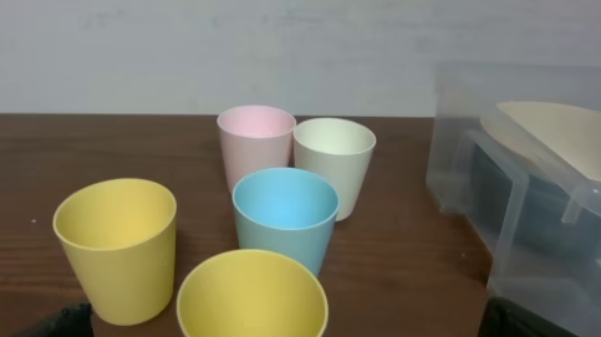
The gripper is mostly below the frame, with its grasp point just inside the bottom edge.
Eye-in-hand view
Question: For alignment with the container at (x=579, y=241), is a rightward move of the end effector required? Reply YES or NO.
Answer: YES.

Question: Would the container at (x=579, y=241) remain out ahead of the end effector after it moves 20 centimeters forward? Reply YES or NO.
Answer: NO.

Question: Lateral offset direction of the yellow cup at (x=115, y=221) relative to the TCP: left or right?
Answer: Left.

Question: How far away along the pointing direction is the yellow cup at (x=115, y=221) from the gripper fingertips?
Answer: About 17.8 centimeters.

